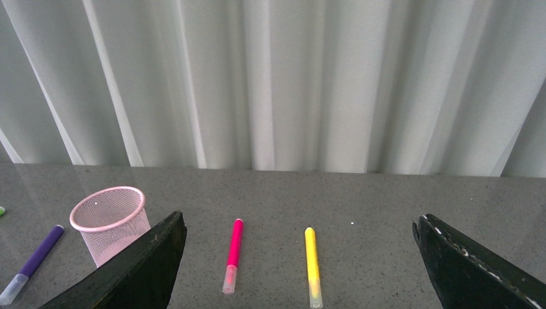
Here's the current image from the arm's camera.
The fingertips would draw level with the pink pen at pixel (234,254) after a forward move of 22.5 centimetres.
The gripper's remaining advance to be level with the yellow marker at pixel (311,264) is 20.6 centimetres.
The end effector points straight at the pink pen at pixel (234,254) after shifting 6.3 centimetres to the left and 26.5 centimetres down.
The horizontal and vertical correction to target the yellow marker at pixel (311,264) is 4.8 centimetres to the right and 26.3 centimetres down.
